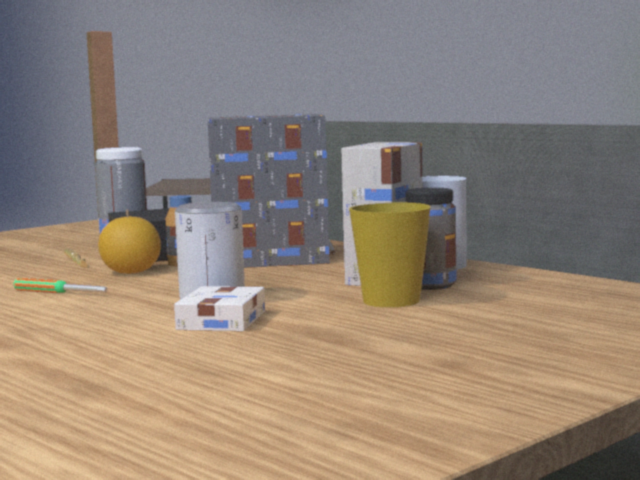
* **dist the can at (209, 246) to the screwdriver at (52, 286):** 235 mm
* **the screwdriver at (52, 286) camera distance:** 1219 mm
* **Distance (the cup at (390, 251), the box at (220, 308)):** 195 mm
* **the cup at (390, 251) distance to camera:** 1078 mm
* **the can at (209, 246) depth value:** 1107 mm
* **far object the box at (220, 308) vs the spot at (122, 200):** the spot at (122, 200)
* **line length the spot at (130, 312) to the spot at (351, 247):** 274 mm
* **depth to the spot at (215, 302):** 1018 mm
